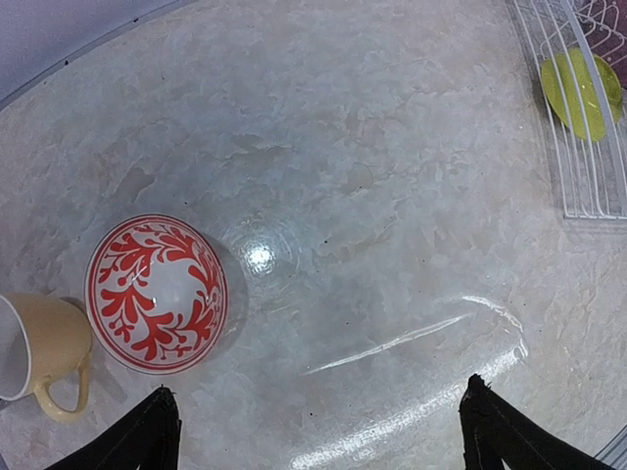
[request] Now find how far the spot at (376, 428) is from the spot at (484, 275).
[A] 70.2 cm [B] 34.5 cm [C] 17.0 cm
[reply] C
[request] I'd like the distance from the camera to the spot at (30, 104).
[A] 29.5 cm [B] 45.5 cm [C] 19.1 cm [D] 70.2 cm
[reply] A
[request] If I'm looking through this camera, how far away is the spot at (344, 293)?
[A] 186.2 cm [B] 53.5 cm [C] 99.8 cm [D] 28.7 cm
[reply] D
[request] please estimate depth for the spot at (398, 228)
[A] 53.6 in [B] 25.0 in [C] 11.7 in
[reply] C
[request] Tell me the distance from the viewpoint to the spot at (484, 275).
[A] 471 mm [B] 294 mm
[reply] B
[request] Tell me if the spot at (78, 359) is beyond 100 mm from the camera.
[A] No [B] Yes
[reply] B
